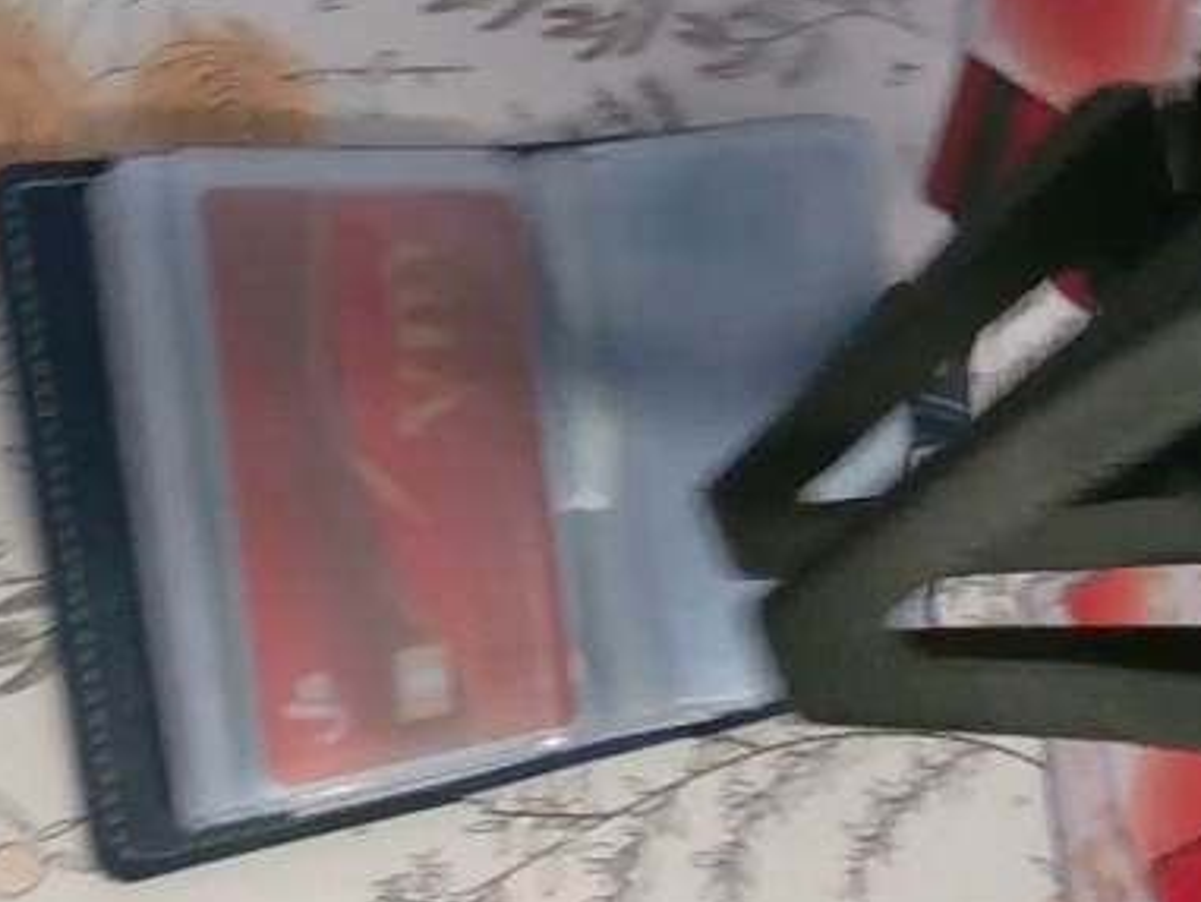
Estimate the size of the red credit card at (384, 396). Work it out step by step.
Physical size: about 8.5 cm
Edge pixels: (361, 189), (424, 754)
Apparent size = sqrt((424 - 361)^2 + (754 - 189)^2) = 569 px
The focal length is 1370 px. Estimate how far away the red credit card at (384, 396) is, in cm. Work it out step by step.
Distance = focal length * physical size / apparent size = 1370 * 8.5 / 569 = 20.5 cm
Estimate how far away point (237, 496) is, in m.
0.195
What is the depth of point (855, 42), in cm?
26.1
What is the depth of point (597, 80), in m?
0.237
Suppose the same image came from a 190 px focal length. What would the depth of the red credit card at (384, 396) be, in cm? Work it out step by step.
Distance = focal length * physical size / apparent size = 190 * 8.5 / 569 = 2.8 cm
